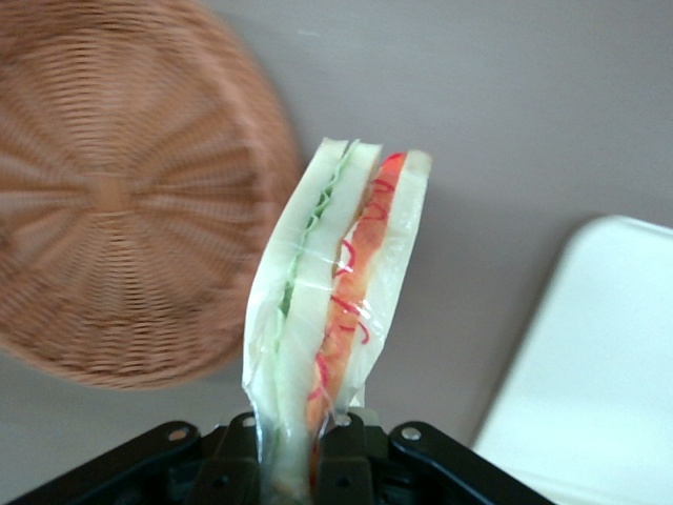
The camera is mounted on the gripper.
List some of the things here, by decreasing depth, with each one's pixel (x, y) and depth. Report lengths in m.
white plastic tray: [583, 412], 0.355 m
brown wicker basket: [148, 166], 0.299 m

